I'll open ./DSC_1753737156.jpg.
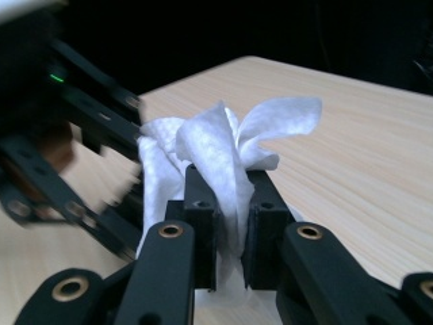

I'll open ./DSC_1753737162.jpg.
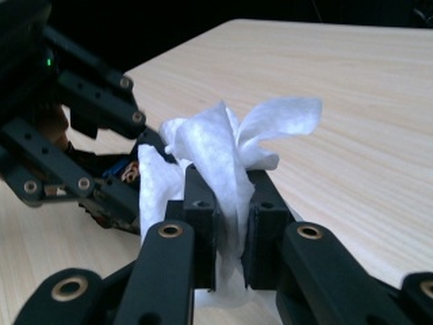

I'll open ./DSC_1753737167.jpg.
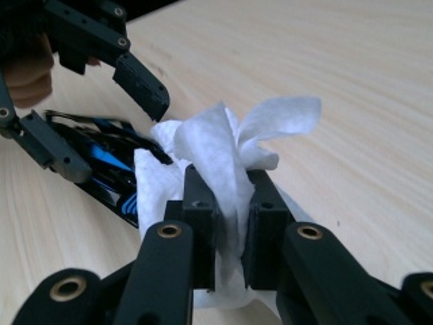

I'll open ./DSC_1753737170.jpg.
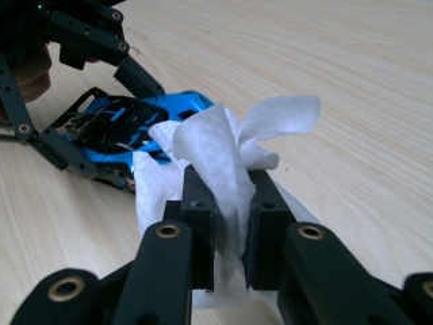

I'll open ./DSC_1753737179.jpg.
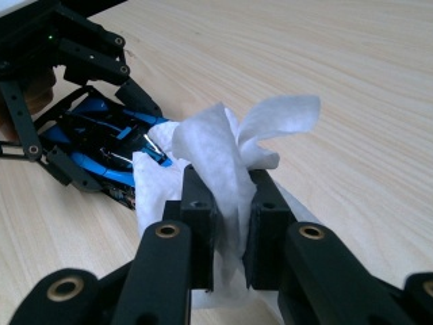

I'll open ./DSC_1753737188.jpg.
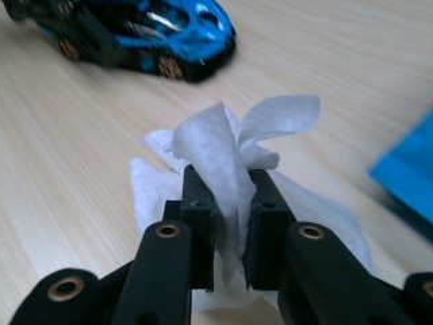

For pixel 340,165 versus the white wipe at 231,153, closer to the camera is the white wipe at 231,153.
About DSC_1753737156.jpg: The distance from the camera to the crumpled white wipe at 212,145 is 9.2 centimeters.
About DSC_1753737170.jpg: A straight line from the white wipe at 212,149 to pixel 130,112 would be 11.8 centimeters long.
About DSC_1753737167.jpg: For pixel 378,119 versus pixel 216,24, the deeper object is pixel 216,24.
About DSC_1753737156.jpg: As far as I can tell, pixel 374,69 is 154.7 centimeters from the camera.
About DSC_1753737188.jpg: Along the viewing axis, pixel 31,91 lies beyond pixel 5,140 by 2.9 centimeters.
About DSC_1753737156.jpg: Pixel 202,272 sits 7.8 centimeters from the camera.
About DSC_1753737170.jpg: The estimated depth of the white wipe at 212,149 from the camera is 9.1 centimeters.
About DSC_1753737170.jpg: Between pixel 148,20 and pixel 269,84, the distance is 24.4 centimeters.
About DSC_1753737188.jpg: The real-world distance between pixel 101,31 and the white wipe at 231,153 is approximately 15.5 centimeters.
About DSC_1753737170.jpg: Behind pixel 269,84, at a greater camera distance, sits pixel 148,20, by 14.6 centimeters.
